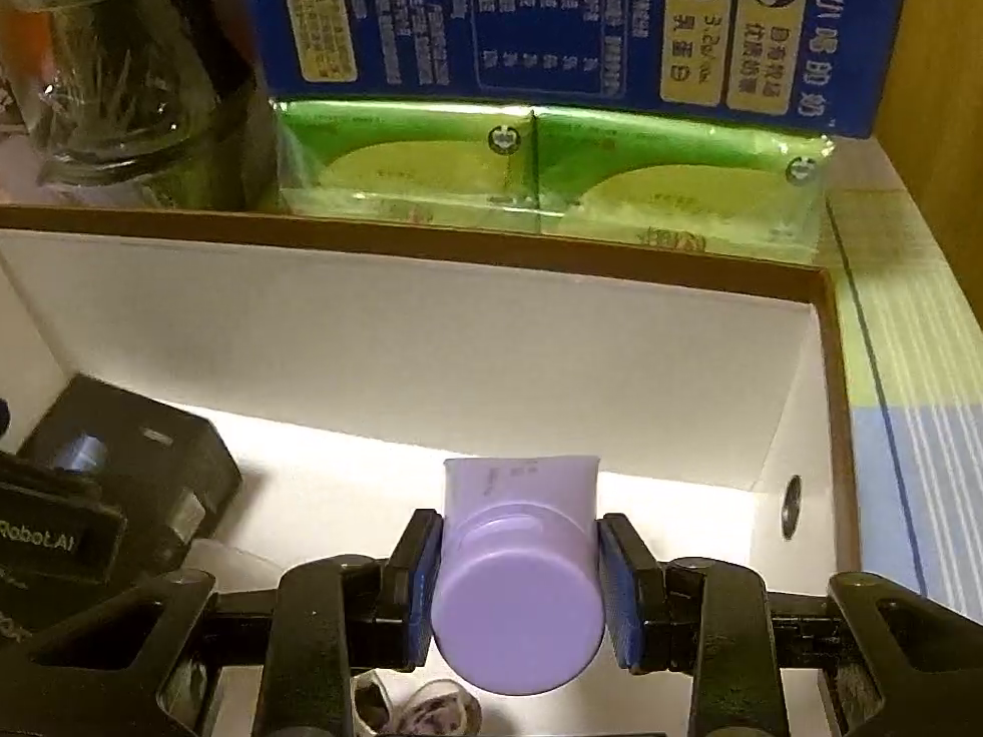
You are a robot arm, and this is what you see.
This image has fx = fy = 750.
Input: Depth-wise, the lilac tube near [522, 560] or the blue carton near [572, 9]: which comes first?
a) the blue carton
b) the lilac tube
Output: b)
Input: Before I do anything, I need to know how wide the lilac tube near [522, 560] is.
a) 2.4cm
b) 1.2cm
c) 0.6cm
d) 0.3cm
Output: a)
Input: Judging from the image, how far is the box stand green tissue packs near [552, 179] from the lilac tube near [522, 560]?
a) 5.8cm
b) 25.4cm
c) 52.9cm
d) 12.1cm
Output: b)
